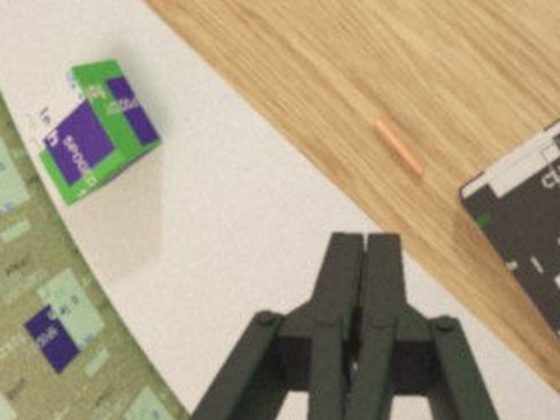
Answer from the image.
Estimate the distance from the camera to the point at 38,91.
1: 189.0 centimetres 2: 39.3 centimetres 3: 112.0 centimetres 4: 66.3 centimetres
2

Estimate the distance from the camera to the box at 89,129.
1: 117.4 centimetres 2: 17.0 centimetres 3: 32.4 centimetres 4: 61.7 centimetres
3

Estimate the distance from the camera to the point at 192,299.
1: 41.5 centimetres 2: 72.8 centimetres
1

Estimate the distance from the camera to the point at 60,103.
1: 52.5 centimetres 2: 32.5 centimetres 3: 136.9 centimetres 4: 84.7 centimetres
2

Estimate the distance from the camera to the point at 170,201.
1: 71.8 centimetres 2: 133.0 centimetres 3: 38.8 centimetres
3

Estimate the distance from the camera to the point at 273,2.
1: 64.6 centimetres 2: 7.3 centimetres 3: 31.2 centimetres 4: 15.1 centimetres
3

